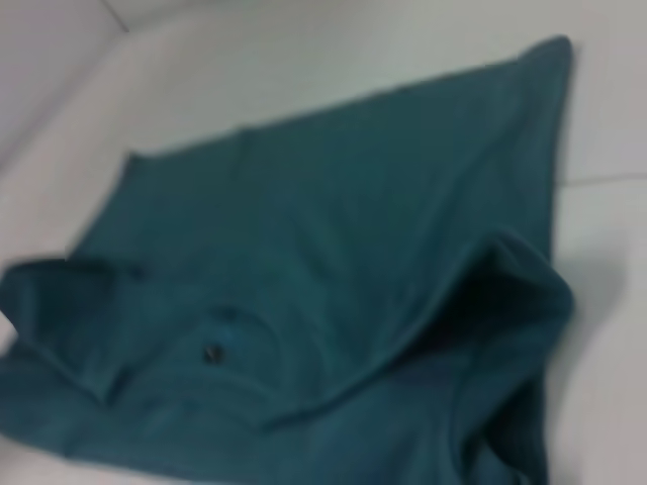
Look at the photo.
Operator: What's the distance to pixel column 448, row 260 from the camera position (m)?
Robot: 0.421 meters.
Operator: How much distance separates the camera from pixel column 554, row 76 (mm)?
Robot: 500 millimeters.
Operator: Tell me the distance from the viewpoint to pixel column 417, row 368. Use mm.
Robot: 372 millimeters.
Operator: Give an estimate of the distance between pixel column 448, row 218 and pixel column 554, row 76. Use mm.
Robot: 159 millimeters.
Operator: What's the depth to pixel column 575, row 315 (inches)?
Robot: 13.8 inches.
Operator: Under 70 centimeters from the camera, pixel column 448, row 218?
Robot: Yes.
